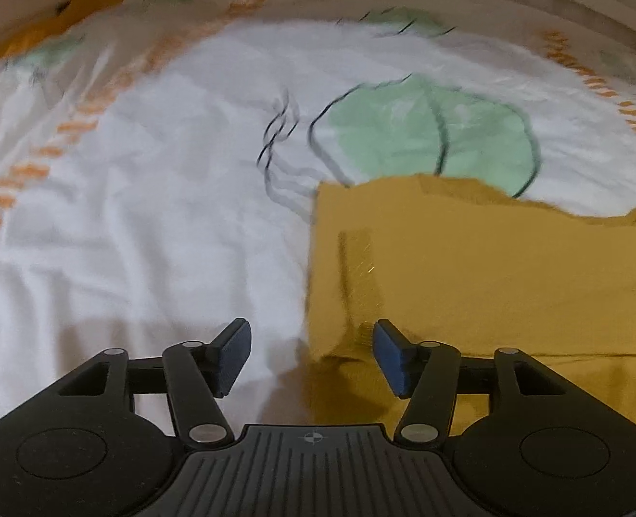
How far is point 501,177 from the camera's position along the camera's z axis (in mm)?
259

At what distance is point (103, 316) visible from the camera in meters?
0.169

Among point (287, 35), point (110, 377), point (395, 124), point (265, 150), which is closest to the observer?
point (110, 377)

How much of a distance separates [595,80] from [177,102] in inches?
30.31

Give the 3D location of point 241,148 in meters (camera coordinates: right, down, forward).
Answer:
(-0.064, -0.091, 0.286)

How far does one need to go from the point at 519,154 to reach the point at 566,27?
0.864 metres

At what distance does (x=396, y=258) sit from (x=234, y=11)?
2.738 ft

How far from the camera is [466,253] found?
0.201 metres

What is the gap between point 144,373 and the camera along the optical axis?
0.280ft

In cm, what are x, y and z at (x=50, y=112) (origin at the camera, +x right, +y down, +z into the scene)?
(-37.2, -19.9, 36.4)

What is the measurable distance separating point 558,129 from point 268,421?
408 mm

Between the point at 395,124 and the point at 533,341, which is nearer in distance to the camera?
the point at 533,341

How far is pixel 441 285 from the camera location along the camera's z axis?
0.186 metres

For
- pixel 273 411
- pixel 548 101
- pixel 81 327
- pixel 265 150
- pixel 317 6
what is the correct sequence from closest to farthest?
pixel 273 411
pixel 81 327
pixel 265 150
pixel 548 101
pixel 317 6

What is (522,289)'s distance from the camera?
18.0 centimetres

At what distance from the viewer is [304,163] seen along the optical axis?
277mm

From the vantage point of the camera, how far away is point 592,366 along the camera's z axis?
0.470ft

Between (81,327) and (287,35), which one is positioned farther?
(287,35)

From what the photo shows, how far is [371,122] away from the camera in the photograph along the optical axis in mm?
329

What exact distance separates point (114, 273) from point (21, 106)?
38.6cm

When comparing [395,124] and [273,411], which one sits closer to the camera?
[273,411]

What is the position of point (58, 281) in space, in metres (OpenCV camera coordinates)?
(-0.162, 0.016, 0.182)

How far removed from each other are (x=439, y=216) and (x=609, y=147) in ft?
0.972
